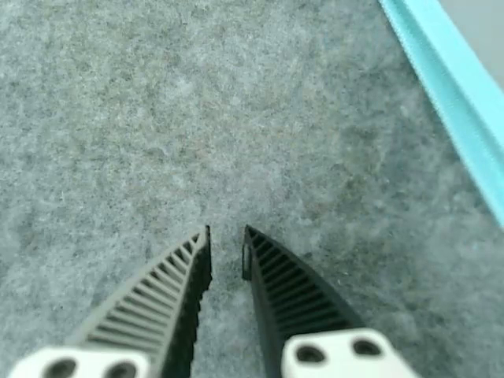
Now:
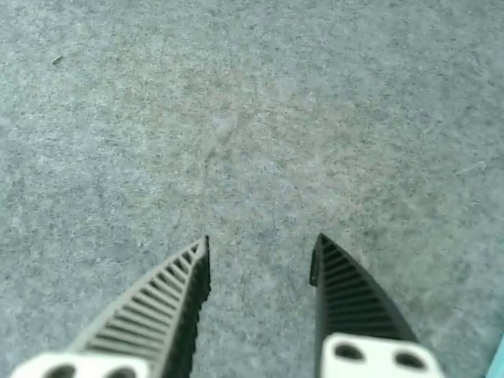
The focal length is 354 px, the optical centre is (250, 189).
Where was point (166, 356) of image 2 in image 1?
on the gripper
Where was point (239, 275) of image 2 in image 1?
[143, 87]
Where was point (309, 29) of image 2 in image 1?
out of view
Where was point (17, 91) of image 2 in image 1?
out of view
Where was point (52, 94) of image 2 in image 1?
out of view
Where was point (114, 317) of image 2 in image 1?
on the gripper
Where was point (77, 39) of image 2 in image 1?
out of view
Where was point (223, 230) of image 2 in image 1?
[112, 39]
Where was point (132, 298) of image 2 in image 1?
on the gripper
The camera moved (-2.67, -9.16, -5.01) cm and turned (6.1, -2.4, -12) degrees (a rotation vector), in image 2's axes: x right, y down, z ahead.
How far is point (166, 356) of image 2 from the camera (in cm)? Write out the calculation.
Match in image 1: it moves with the camera, so can't triangulate
Estimated depth ≈ 7.6 cm
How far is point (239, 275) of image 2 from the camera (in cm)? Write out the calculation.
Match in image 1: (143, 87)
Lens distortion: small
With the camera's turn undone = (143, 87) rotated by (-6.1, 2.4, 12) degrees = (180, 110)
Disparity in y = 110 - 275 = -165 px
Pixels from centre = 110 - 189 = -79 px
Depth = (focal length * move down - pixels from centre * move ahead) / disparity = (354 * (-9.16) - (-79) * (-5.01)) / (-165) = (-3242.64 - 395.79) / (-165) = -3638.43 / (-165) = 22.1 cm
